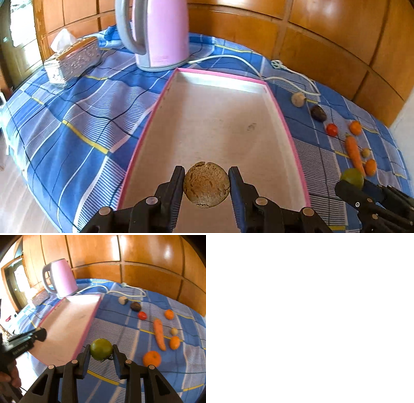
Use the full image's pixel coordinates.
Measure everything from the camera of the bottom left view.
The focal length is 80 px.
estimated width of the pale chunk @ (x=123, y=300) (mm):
33
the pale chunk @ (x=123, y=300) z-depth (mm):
282
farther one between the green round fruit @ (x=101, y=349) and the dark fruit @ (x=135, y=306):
dark fruit
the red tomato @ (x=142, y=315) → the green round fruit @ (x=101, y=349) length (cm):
18.9
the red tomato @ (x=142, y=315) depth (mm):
225
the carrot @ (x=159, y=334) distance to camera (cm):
16.7
